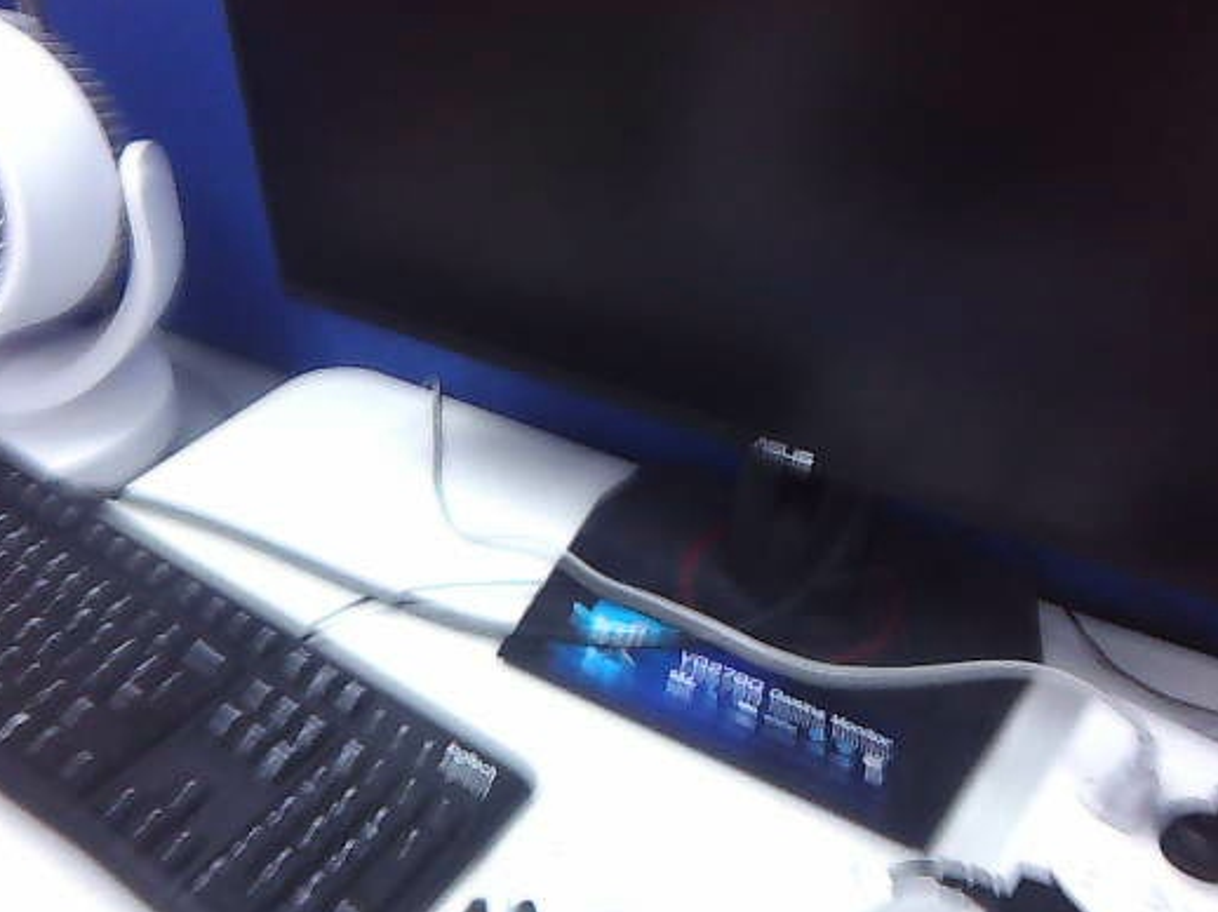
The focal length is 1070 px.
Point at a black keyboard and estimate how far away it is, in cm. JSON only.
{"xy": [285, 807], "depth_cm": 47.9}
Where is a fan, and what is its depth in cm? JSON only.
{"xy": [8, 255], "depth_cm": 61.2}
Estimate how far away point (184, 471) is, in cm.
70.9
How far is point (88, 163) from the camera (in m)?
0.65
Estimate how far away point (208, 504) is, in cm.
68.2
